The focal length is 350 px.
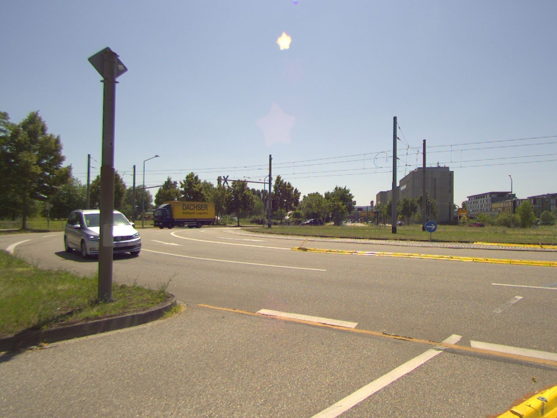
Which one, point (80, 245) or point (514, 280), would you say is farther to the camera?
point (80, 245)

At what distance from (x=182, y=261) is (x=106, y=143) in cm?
587

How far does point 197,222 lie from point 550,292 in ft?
159

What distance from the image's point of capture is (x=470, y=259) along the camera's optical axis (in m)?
10.7

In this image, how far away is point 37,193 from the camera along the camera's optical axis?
37.0 metres

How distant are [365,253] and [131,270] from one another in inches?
290

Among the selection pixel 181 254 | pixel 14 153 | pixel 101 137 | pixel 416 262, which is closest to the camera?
pixel 101 137

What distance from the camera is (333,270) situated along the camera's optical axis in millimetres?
8825

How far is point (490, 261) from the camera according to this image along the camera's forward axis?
1026 cm

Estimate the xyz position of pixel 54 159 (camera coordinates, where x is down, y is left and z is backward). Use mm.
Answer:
(-4912, 23382, -37575)

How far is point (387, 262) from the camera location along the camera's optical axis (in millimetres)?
10293

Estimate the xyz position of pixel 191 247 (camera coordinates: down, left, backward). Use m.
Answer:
(1.53, 3.54, -14.49)

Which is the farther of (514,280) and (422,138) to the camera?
(422,138)

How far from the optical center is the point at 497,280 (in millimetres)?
7578

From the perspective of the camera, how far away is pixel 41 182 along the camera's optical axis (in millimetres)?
36712

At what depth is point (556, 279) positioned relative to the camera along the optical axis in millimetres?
5743

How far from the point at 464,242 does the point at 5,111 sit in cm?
3957

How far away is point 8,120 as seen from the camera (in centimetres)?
3400

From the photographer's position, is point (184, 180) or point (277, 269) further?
point (184, 180)

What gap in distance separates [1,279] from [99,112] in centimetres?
414

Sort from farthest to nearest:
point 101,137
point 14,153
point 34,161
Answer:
point 34,161 > point 14,153 > point 101,137

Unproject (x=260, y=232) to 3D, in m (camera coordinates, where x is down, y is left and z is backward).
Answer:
(1.53, 1.18, -23.36)

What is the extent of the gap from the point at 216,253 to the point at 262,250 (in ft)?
5.99
